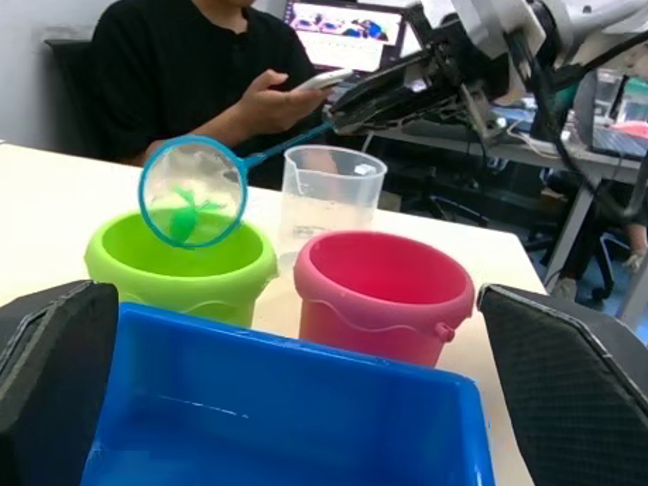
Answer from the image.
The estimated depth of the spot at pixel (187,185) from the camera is 34.5 cm.
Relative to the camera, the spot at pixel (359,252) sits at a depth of 37.4 cm.
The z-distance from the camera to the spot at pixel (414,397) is 27.0 cm.
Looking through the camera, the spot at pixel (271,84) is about 90.2 cm away.
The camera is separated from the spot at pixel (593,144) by 123.7 cm.
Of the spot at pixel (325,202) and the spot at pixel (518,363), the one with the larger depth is the spot at pixel (325,202).
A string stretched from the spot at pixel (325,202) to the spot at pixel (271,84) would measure 51.3 cm.
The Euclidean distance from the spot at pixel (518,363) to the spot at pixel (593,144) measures 129.2 cm.
